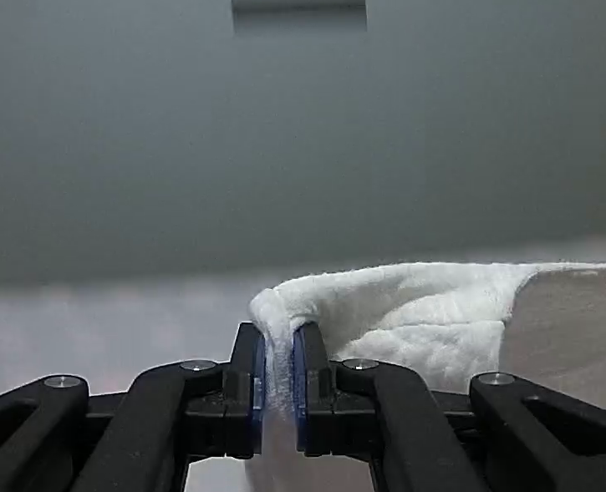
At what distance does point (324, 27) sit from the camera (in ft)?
5.730

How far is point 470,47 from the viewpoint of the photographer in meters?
1.805

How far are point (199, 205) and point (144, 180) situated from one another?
7.42 inches

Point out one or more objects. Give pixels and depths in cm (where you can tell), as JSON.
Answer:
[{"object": "blurred bed", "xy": [78, 325], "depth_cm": 105.9}, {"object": "white garment", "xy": [571, 325]}]

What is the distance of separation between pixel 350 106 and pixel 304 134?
0.544 feet

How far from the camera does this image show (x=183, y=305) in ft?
3.707

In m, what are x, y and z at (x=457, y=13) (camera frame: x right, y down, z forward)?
(0.485, -0.712, 1.765)

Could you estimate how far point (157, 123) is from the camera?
1.786 meters

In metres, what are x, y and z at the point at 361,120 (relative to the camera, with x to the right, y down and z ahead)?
(0.181, -0.383, 1.853)

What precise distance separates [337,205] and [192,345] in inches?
40.11

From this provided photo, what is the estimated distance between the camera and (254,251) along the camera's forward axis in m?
1.947

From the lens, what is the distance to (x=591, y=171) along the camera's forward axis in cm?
199.1

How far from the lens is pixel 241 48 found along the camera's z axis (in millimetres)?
1740

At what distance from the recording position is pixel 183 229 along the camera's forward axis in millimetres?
1902

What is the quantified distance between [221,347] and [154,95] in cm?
103.4
